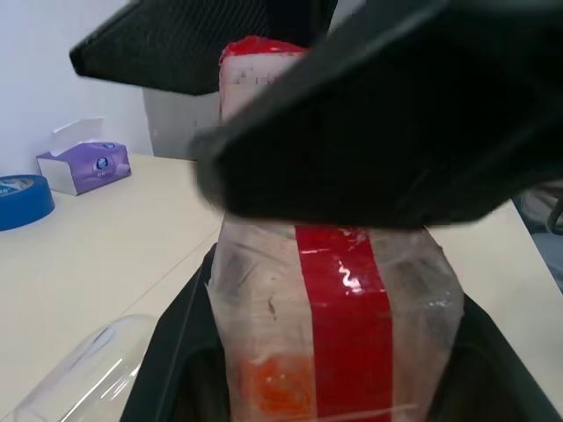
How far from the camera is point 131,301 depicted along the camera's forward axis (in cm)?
33.9

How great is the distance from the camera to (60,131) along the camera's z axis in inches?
23.85

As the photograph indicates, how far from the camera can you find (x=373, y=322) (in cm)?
5.5

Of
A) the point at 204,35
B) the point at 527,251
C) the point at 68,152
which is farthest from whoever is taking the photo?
the point at 68,152

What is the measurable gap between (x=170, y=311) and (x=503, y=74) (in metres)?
0.066

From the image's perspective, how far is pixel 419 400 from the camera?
59 millimetres

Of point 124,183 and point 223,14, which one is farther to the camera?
point 124,183

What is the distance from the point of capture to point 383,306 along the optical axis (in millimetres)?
54

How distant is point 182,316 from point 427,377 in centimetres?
4.3

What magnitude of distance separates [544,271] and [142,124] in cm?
85.6

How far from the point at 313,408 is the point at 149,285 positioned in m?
0.339

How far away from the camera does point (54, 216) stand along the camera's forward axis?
0.534 meters

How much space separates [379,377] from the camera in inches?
2.24

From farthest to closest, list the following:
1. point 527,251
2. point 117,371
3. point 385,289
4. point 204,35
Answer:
1. point 527,251
2. point 117,371
3. point 204,35
4. point 385,289

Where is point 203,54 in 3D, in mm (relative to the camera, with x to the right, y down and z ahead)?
(-19, -38, 83)

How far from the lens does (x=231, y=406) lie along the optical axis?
0.199 ft

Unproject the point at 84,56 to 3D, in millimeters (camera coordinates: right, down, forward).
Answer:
(-41, -33, 72)

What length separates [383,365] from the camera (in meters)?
0.056

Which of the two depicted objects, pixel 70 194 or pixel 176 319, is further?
pixel 70 194

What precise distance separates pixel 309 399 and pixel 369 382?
0.010 metres

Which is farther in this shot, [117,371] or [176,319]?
[117,371]

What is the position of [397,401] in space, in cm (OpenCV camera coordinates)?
(1.9, 3.2, 5.8)
